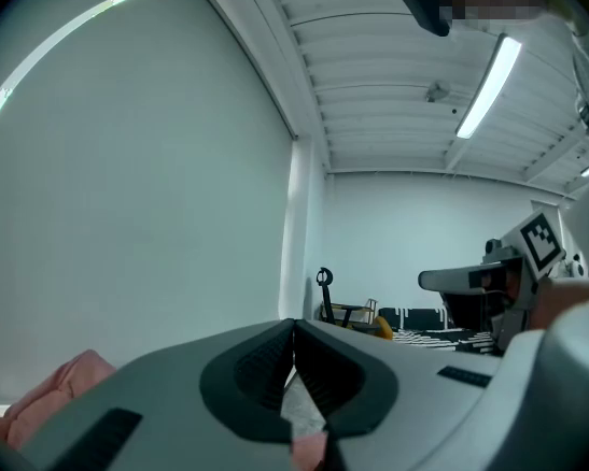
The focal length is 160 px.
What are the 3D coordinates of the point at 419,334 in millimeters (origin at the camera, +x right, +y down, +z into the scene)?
(1551, 1216, 1526)

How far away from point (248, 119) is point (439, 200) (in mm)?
2892

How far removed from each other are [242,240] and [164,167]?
0.589 m

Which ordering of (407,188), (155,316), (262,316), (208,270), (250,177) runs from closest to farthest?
(155,316) → (208,270) → (250,177) → (262,316) → (407,188)

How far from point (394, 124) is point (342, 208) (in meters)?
1.429

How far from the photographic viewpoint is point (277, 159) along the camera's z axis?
4.617 ft

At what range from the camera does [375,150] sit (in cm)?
223.6

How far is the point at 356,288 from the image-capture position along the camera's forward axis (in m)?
2.255

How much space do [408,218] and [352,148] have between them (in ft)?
4.539

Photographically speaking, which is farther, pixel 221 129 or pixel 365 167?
pixel 365 167

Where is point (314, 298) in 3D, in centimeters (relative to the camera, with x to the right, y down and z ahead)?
(26.4, 80.6, 198.6)

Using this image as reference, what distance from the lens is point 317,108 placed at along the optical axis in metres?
1.594

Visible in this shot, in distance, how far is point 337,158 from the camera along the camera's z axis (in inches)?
101.28

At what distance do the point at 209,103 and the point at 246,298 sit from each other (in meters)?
1.145

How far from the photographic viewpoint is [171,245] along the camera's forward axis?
1.772 ft

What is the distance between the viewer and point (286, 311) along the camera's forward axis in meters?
1.410

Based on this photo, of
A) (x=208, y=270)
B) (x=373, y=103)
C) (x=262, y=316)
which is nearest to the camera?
(x=208, y=270)

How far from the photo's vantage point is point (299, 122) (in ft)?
5.282

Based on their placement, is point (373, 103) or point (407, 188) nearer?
point (373, 103)

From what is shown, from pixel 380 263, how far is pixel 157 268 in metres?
2.510

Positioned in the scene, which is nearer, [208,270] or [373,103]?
[208,270]

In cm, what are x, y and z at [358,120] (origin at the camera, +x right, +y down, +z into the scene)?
(81.4, -147.1, 177.4)

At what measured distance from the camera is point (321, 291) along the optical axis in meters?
2.356
